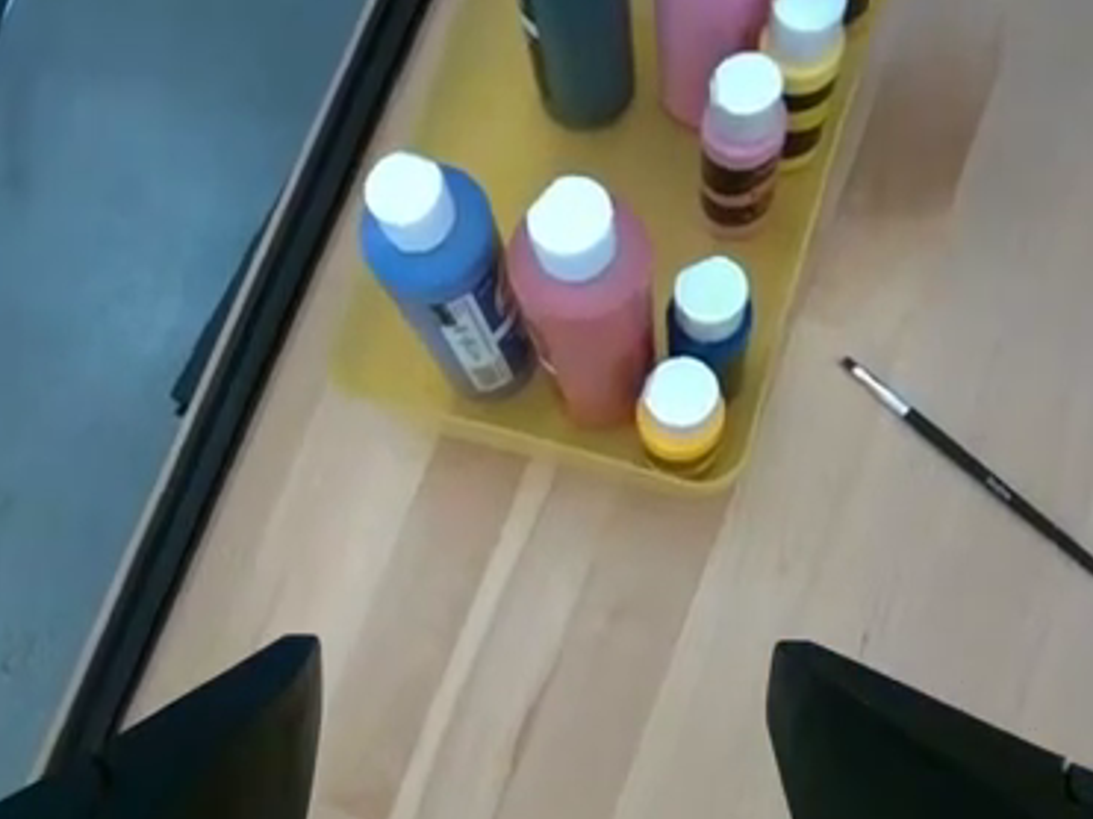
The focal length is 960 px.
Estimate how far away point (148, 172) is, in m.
1.583
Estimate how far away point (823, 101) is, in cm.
40.5
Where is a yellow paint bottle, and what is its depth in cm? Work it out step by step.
Position in the image: (684, 410)
Endpoints: (637, 416), (723, 416)
Size in pixels = 723 - 637 = 86 px
Actual size ≈ 3.1 cm
Depth = focal length × actual size / size in pixels = 960 × 3.1 / 86 = 34.6 cm
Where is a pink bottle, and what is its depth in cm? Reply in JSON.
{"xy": [578, 257], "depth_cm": 30.7}
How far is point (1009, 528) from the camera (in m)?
0.407
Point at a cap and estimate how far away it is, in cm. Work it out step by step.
Position in the image: (408, 195)
Endpoints: (381, 159), (441, 239)
Size in pixels = √((441 - 381)² + (239 - 159)²) = 100 px
Actual size ≈ 3.3 cm
Depth = focal length × actual size / size in pixels = 960 × 3.3 / 100 = 31.7 cm
